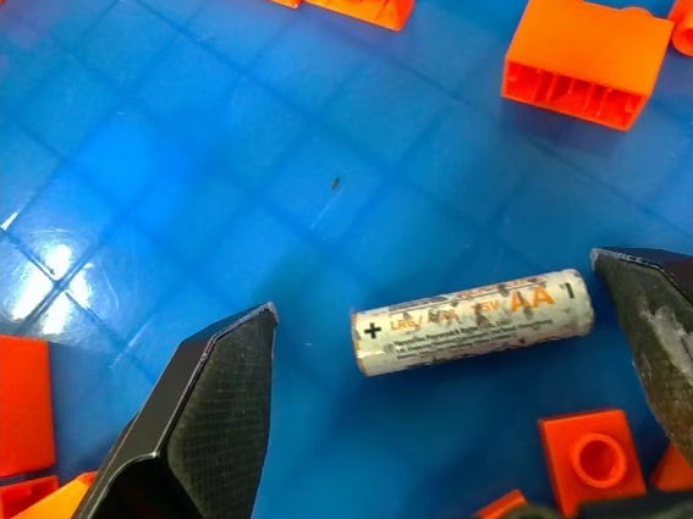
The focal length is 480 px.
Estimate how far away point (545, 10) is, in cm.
10.9
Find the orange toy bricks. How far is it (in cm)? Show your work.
Position in the image: (578, 59)
Endpoints: (515, 36), (656, 77)
Size in pixels = √((656 − 515)² + (77 − 36)²) = 147 px
Physical size ≈ 3.1 cm
Distance = focal length × physical size ÷ size in pixels = 480 × 3.1 ÷ 147 = 10.1 cm
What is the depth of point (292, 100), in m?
0.13
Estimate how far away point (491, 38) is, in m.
0.13
